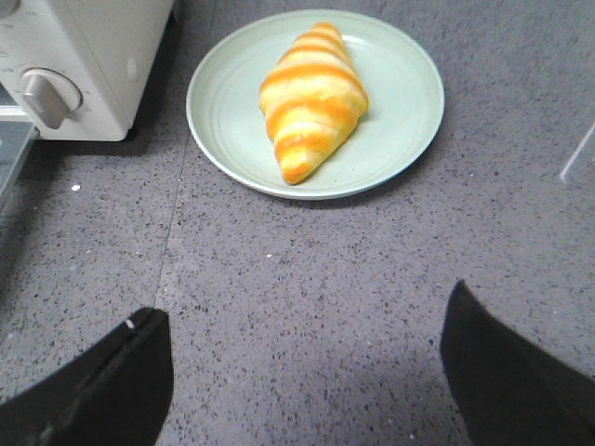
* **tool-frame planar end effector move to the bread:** right 0.8 cm; up 3.6 cm
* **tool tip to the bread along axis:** 23.6 cm
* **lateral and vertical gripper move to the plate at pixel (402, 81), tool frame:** right 8.3 cm; up 3.9 cm
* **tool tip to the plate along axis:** 29.3 cm
